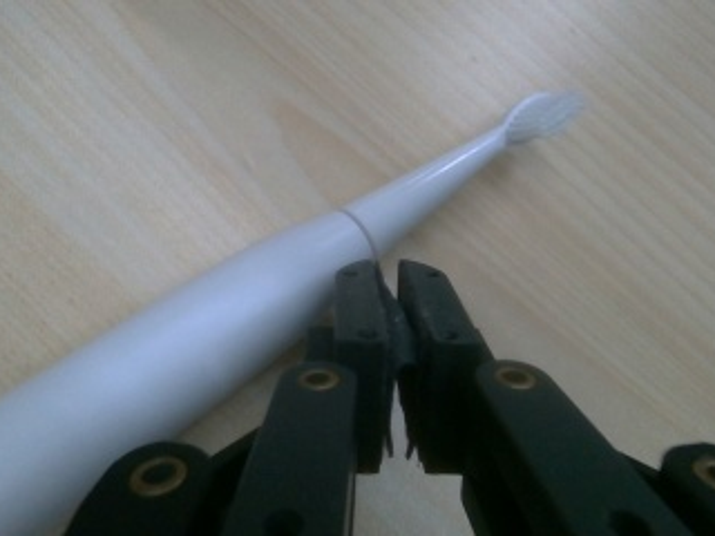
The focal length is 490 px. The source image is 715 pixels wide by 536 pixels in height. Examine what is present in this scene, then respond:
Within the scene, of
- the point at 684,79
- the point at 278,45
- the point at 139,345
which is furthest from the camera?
the point at 684,79

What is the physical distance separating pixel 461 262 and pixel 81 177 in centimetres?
10.5

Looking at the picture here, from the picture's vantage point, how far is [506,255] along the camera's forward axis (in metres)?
0.147

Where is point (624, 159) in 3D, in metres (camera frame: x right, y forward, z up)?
(0.093, 0.172, 0.038)

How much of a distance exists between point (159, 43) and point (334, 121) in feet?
0.179

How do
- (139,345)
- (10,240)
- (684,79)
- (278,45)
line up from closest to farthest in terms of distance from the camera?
(139,345), (10,240), (278,45), (684,79)

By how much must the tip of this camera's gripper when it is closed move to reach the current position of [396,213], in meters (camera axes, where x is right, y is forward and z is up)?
(0.005, 0.007, 0.020)

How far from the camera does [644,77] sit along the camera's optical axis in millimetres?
188

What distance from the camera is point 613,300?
15.3 cm

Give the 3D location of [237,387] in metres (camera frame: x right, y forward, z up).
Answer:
(-0.024, 0.095, -0.024)

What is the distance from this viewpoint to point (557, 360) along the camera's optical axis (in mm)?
141

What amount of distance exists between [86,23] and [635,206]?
0.592 ft

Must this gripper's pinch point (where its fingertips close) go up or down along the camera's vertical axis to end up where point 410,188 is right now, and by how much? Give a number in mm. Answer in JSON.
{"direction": "up", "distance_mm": 28}

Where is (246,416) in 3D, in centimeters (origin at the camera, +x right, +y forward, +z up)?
(-2.2, 9.7, -3.0)

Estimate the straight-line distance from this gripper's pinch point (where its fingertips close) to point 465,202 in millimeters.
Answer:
53

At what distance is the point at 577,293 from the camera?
0.150 metres

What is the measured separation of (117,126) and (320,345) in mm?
88

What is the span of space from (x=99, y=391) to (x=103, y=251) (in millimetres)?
46

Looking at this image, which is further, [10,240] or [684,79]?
[684,79]

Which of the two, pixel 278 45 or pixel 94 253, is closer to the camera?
pixel 94 253

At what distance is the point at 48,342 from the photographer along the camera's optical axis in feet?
0.352

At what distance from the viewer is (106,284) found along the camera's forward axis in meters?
0.114

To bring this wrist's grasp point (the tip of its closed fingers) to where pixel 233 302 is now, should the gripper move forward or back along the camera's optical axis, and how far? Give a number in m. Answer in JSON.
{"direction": "back", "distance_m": 0.019}

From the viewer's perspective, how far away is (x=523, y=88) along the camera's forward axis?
170mm

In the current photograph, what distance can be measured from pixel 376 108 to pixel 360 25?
0.103 feet

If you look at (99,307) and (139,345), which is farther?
(99,307)

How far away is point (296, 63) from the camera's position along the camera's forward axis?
0.486 feet
